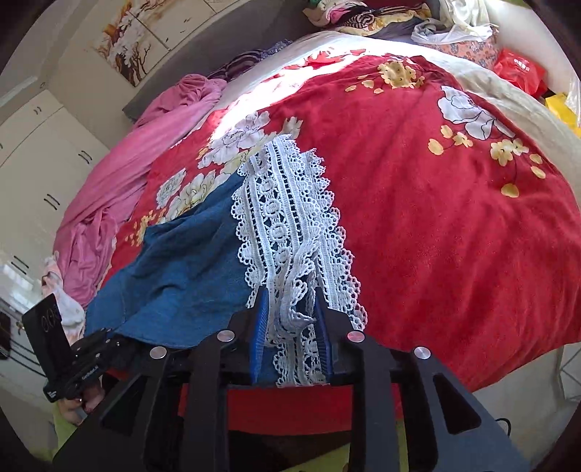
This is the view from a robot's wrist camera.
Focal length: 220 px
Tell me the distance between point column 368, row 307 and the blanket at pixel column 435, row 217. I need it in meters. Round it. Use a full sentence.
The actual distance between point column 368, row 307 and the blanket at pixel column 435, row 217 is close to 0.08 m.
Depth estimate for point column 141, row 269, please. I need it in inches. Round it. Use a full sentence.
Point column 141, row 269 has a depth from the camera of 10 in.
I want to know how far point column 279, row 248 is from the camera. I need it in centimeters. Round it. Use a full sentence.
The depth of point column 279, row 248 is 17 cm.
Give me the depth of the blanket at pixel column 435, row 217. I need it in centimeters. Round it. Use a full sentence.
The estimated depth of the blanket at pixel column 435, row 217 from the camera is 13 cm.
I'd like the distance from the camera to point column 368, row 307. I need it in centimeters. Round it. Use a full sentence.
Measured from the camera, point column 368, row 307 is 13 cm away.
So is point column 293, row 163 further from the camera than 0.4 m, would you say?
no
